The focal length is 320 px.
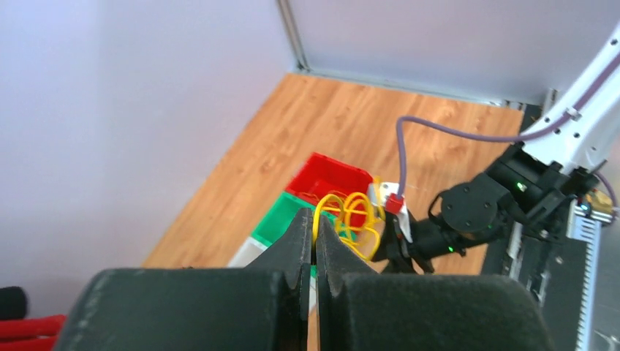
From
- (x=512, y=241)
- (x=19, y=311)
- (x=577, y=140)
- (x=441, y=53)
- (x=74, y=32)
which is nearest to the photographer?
(x=577, y=140)

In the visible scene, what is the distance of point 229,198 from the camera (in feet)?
2.70

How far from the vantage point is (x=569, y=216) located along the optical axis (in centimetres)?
60.0

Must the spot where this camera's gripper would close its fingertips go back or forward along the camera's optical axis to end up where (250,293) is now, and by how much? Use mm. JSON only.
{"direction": "back", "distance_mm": 116}

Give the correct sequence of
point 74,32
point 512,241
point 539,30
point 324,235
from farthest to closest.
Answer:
1. point 539,30
2. point 512,241
3. point 74,32
4. point 324,235

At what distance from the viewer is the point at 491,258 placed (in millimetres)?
599

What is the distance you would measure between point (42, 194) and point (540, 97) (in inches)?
43.97

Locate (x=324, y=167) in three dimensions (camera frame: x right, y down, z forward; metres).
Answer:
(0.020, -0.026, 0.746)

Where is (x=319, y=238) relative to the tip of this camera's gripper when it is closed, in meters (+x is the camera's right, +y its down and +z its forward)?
(0.002, 0.002, -0.042)

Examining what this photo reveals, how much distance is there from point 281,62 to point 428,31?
0.46 meters

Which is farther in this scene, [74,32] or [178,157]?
[178,157]

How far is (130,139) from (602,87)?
77.5cm

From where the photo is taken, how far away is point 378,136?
32.39 inches

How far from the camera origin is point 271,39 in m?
0.95

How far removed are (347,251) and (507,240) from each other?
637 mm

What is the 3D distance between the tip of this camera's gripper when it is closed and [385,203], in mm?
253

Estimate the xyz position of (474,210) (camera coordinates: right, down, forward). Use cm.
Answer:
(17.8, 3.6, 35.1)

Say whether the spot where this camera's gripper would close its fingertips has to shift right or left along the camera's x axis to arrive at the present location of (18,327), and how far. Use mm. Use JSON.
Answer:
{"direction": "left", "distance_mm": 426}

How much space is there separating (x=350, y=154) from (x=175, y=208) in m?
0.47

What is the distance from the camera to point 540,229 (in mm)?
596

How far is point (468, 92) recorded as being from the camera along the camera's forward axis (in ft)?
2.92

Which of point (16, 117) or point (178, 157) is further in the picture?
point (178, 157)

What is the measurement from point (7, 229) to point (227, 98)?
1.762 ft

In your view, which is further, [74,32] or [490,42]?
[490,42]

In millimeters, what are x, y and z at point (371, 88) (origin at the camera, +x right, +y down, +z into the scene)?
(165, -264, 926)

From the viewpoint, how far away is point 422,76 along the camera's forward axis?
0.93 m

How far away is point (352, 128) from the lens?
0.86 metres
